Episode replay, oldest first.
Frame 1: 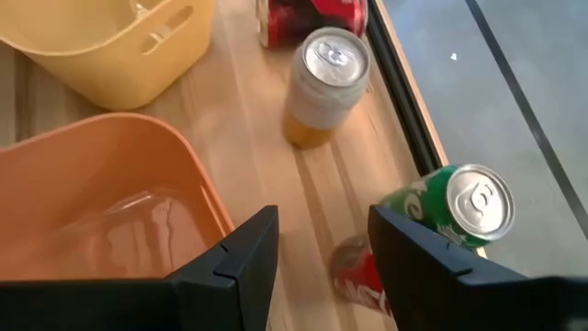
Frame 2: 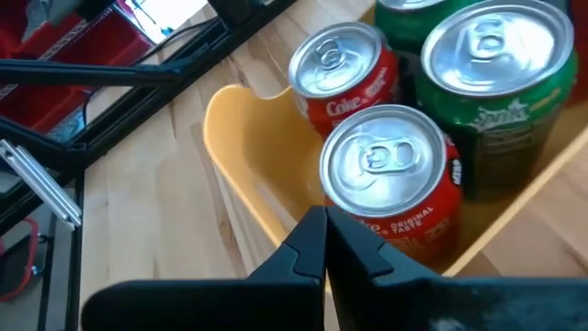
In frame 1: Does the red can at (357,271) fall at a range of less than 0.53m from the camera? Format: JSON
{"value": true}
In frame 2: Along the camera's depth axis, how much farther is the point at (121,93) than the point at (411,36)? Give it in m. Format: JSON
{"value_m": 0.386}
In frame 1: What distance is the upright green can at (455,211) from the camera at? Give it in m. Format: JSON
{"value_m": 0.207}
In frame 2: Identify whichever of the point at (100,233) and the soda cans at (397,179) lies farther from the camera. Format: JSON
{"value": "point at (100,233)"}
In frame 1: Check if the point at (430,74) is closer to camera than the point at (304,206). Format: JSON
{"value": false}
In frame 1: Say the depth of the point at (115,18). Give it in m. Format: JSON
{"value_m": 0.346}
